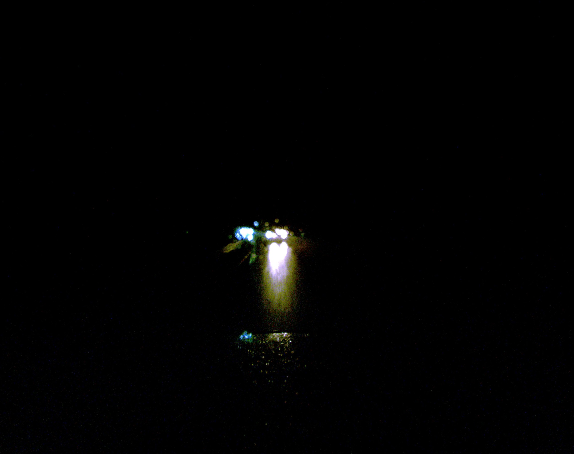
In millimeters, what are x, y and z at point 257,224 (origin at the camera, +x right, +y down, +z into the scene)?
(-9731, -1671, 64256)

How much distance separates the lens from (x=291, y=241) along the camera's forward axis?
22.4 m

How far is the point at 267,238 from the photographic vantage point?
2936cm

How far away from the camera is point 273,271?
25.5 feet

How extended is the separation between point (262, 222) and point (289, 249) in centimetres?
4554

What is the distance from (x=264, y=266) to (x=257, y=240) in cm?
1675

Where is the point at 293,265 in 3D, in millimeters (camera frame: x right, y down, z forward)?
(250, 1576, 8781)

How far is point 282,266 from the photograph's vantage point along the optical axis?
342 inches

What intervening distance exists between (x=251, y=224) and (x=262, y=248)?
50.9 metres

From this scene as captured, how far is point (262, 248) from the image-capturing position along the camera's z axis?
1650 centimetres

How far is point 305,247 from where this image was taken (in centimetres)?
1582

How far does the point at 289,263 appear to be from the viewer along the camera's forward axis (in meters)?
9.21

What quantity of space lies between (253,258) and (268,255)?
98 cm

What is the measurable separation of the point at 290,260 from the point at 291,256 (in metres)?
1.46

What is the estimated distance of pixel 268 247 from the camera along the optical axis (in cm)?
1664

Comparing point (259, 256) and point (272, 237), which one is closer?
point (259, 256)

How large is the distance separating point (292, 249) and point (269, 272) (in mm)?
7071

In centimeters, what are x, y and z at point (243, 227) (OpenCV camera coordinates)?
(-1752, -88, 7877)

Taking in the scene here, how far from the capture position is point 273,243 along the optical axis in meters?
22.5

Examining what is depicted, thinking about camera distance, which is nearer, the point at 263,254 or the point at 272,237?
the point at 263,254
